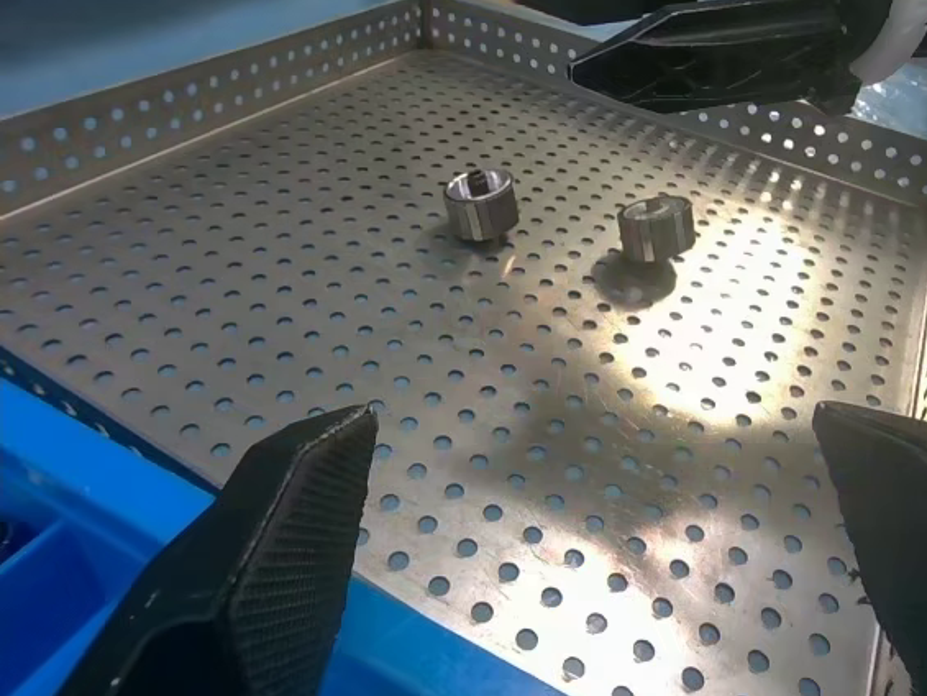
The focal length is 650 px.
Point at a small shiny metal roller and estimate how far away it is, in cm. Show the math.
Position in the image: (658, 232)
Edges: (620, 234), (693, 224)
Span in the image = √((693 − 620)² + (234 − 224)²) = 74 px
Actual span ≈ 3.6 cm
Distance = focal length × actual span ÷ span in the image = 650 × 3.6 ÷ 74 = 31.6 cm
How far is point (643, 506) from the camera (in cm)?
22.0
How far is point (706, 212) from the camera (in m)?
0.374
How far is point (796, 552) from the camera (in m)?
0.214
